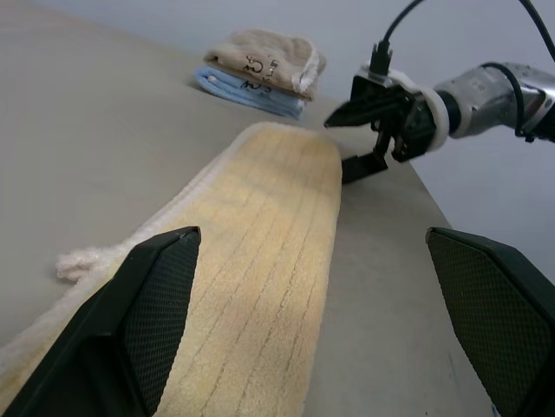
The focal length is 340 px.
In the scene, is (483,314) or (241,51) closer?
(483,314)

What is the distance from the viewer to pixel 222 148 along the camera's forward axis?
330 mm

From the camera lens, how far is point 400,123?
31.0cm

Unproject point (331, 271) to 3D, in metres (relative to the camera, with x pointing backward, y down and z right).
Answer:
(-0.222, 0.040, 0.035)

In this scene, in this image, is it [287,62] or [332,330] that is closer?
[332,330]

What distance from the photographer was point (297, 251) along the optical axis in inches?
8.74

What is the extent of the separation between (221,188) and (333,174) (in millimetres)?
125

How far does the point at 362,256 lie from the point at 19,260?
0.672 feet

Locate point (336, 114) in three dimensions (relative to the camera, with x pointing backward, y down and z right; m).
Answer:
(-0.288, -0.081, 0.050)

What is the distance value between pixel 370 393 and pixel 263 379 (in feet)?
0.177

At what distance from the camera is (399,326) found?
0.201 meters

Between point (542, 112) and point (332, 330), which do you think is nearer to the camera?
point (332, 330)

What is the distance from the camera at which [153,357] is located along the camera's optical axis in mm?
69

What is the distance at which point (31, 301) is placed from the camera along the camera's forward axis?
0.485 feet

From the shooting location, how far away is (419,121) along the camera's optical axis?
303mm

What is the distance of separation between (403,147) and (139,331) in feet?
0.992

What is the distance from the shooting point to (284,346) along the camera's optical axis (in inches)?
6.42

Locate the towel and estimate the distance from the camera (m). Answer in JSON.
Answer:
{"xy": [259, 226], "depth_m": 0.230}
